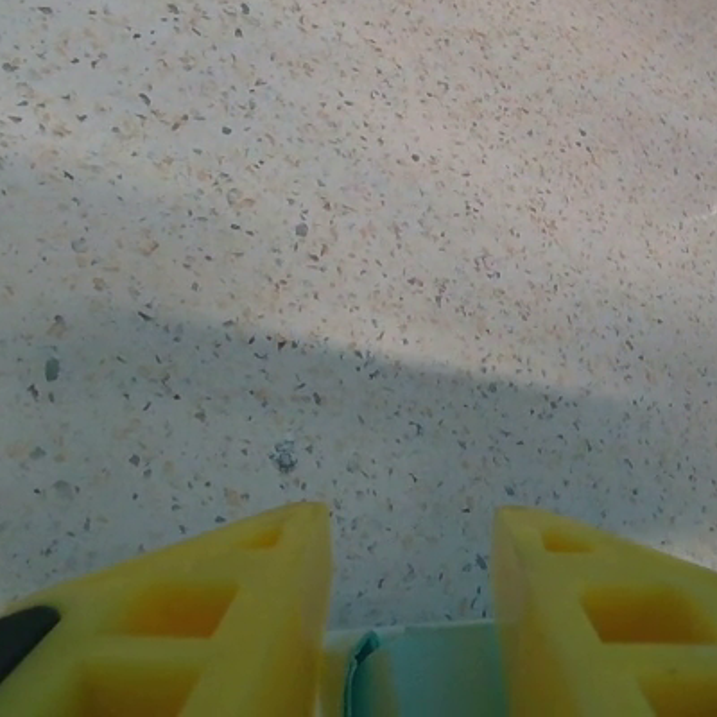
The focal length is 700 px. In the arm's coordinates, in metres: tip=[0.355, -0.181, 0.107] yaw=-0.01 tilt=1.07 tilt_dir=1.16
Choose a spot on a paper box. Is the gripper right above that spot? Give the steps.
Paper box: pixel (456, 673)
Spot straight below the gripper: (174, 579)
Gap right in the image ~ 0.003 m
Gap up in the image ~ -0.015 m
Image right, in the arm's axes = (cos(yaw), sin(yaw)) = (cos(-0.01), sin(-0.01)) = (1.000, -0.010)
Image up, in the arm's axes = (-sin(yaw), cos(yaw)) = (0.010, 1.000)
Move = gap right * image right + gap up * image up = 0.003 * (1.000, -0.010) + (-0.015) * (0.010, 1.000) = (0.003, -0.015) m
New position = tip + move = (0.355, -0.181) + (0.003, -0.015) = (0.358, -0.196) m
Distance to move = sqrt(0.003**2 + (-0.015)**2) = 0.015 m
Lined up (within 0.02 m)? 0.015 < 0.02, so yes
